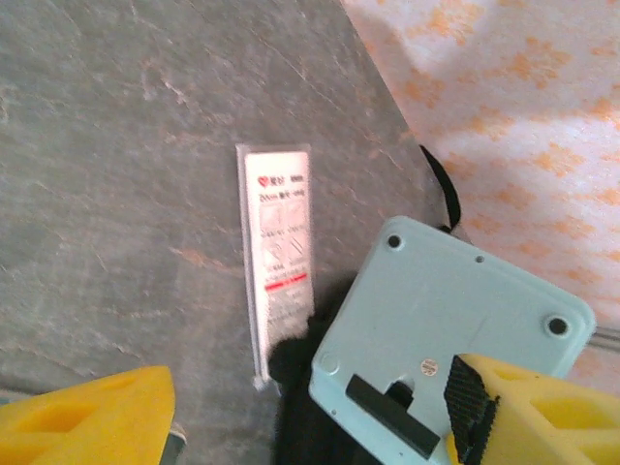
> how much further is the surface at <330, 17> than the surface at <149, 39> from the cam
(A) 1.4 in
(B) 2.7 in
(C) 5.0 in
(D) 0.8 in
C
> Estimate how far from the lens the white packet at <276, 252> is.
(A) 14.0 in
(B) 7.2 in
A
> what depth is the surface at <451, 150> at
(A) 99.4 in
(B) 45.5 in
(C) 216.9 in
(D) 20.9 in
D
> Give me the direct distance from the white packet at <276, 252> to the surface at <602, 169>.
(A) 9.9 in
(B) 38.6 in
(C) 24.6 in
(D) 15.6 in
D
> What is the distance between the camera and the surface at <602, 169>?
(A) 8.7 in
(B) 70.1 in
(C) 17.4 in
(D) 35.0 in
C
> Where along the depth axis is the surface at <568, 104>, counting from the camera?
(A) 31.4 in
(B) 15.6 in
B
